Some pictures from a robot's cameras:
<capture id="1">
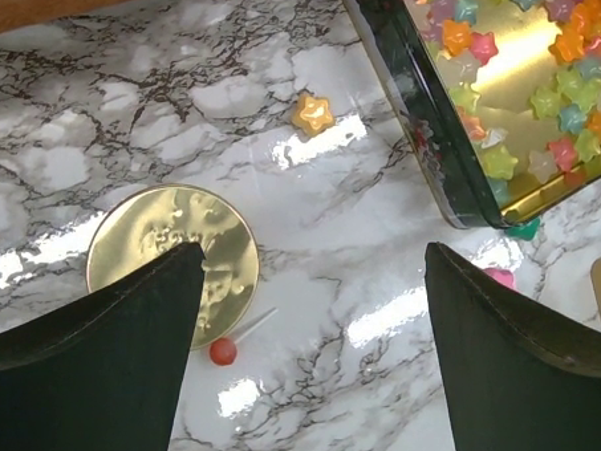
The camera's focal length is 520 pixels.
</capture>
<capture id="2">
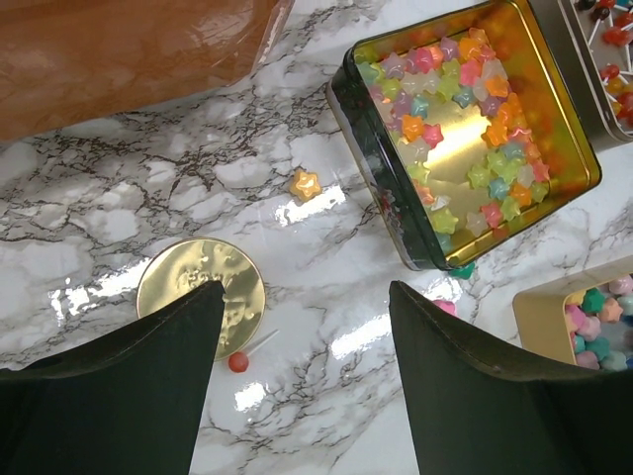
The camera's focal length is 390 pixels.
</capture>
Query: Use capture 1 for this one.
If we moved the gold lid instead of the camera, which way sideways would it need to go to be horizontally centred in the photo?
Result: right
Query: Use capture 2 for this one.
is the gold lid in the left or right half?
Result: left
